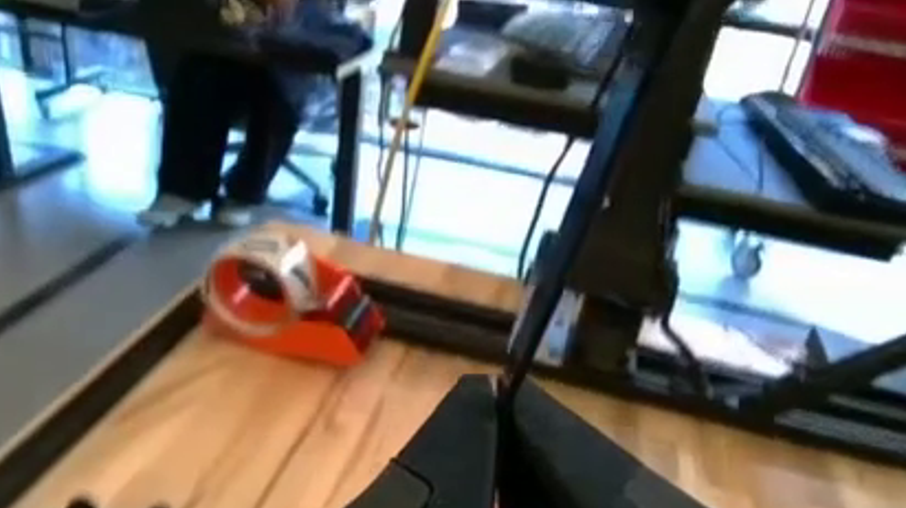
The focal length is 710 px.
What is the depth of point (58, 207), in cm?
295.4
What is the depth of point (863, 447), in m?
0.634
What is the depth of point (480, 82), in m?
1.022
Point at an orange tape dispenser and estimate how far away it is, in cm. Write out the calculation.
Position in the image: (286, 302)
Opposite edges: (211, 264), (372, 338)
Apparent size = √((372 − 211)² + (338 − 264)²) = 177 px
True size ≈ 16.4 cm
Distance = focal length × true size / apparent size = 710 × 16.4 / 177 = 65.8 cm
